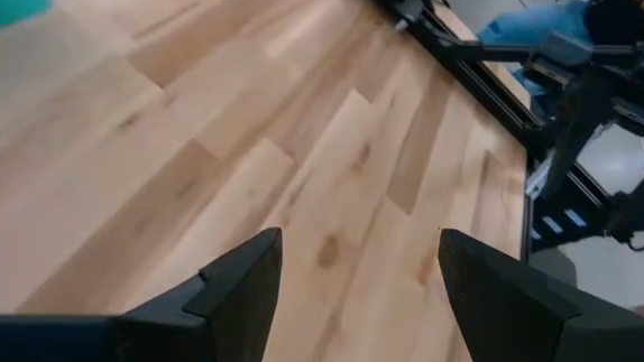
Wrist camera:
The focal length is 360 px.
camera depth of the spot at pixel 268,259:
8.9 centimeters
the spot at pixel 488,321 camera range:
7.8 centimeters
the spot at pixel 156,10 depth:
33.3 centimeters
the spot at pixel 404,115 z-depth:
46.6 centimeters
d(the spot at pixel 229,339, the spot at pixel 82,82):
27.8 centimeters
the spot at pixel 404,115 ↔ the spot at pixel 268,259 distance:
40.8 centimeters
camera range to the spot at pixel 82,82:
27.2 centimeters
